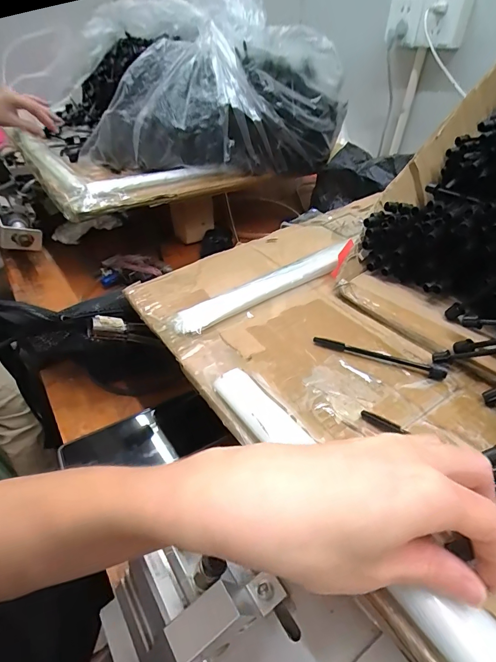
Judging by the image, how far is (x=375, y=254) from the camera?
0.363 metres

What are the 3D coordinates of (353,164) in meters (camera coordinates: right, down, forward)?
(0.180, -0.285, 0.648)

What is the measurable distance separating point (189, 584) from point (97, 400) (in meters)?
0.276

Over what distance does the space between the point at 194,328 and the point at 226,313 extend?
0.033 metres

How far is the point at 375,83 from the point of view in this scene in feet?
4.506

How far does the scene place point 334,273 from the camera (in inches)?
14.81

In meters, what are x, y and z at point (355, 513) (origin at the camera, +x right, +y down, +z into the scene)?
(0.038, 0.064, 0.132)

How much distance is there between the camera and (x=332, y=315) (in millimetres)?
342

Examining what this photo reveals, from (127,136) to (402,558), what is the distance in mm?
682

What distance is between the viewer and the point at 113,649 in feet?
0.829

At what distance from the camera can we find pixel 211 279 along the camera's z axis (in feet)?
1.330

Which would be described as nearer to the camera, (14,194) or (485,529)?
(485,529)

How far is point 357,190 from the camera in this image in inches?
25.47

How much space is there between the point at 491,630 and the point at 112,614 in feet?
0.797

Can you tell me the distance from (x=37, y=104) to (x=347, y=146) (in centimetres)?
63.9

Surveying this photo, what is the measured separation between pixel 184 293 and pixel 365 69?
140.7cm

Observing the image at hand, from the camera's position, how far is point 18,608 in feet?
1.324

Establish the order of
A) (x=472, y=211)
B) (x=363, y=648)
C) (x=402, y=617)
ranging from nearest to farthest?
1. (x=402, y=617)
2. (x=363, y=648)
3. (x=472, y=211)

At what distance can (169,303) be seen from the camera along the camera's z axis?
0.377m

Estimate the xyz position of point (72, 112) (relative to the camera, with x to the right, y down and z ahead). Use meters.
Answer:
(-0.457, -0.570, 0.983)

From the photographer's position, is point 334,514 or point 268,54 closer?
point 334,514

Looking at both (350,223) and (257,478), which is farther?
(350,223)

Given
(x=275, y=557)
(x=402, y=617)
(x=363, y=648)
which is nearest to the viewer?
(x=275, y=557)
